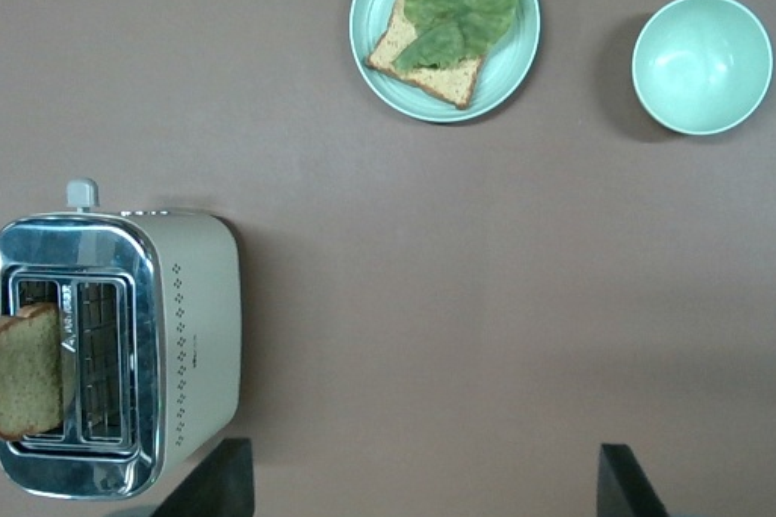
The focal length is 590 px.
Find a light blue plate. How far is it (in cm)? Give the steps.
Location: (510, 58)
Edges: (350, 24), (539, 24)
Size in the image = 539 − 350 = 189 px
True size ≈ 20.0 cm
Distance from the camera = focal length × true size ÷ size in the image = 590 × 20.0 ÷ 189 = 62.4 cm
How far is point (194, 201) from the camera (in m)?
0.666
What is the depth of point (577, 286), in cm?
64.6
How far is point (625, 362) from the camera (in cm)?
64.9
